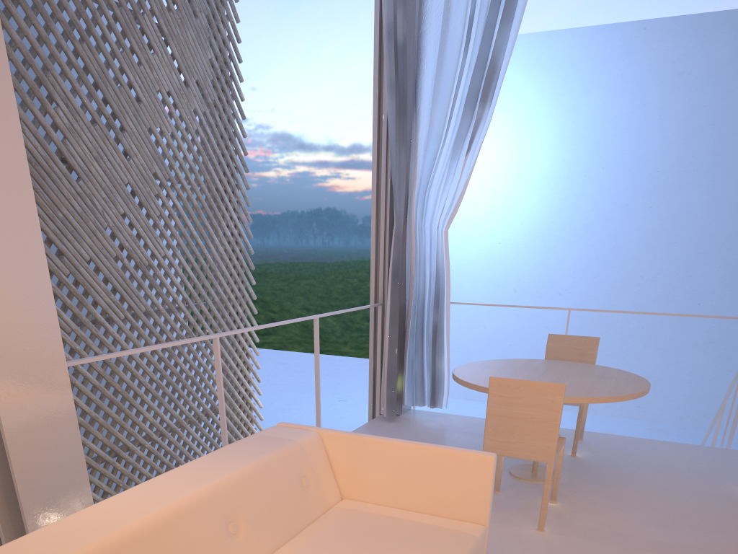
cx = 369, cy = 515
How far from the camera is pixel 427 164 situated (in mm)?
2288

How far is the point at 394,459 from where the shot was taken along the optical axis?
1.23 meters

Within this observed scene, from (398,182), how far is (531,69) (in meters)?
6.62

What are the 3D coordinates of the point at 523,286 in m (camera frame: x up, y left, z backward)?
(3.11, -2.10, -8.07)

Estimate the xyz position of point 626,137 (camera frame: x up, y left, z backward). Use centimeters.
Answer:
(446, -304, -700)

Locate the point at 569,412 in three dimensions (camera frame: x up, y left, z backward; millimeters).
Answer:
(1468, -2852, -8426)

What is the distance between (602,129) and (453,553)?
804cm

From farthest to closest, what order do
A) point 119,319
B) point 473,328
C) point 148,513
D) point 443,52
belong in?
point 473,328
point 119,319
point 443,52
point 148,513

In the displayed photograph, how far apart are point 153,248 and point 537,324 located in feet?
19.5

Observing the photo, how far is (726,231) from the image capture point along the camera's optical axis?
22.8 ft

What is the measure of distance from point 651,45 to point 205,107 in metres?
5.65

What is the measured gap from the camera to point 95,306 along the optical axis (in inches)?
130

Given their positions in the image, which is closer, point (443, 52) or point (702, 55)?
point (443, 52)

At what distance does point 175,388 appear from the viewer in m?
3.99

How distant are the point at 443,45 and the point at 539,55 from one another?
6467 mm

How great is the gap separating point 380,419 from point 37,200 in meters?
1.92

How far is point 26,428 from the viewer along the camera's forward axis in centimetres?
105

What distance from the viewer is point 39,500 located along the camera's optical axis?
1.10 metres

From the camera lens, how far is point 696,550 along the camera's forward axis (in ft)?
5.09

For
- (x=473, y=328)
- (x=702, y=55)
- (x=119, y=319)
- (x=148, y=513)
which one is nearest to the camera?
(x=148, y=513)

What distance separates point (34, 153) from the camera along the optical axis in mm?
2735

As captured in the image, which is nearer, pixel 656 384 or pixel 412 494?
pixel 412 494

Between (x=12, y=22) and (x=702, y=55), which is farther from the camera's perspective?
(x=702, y=55)
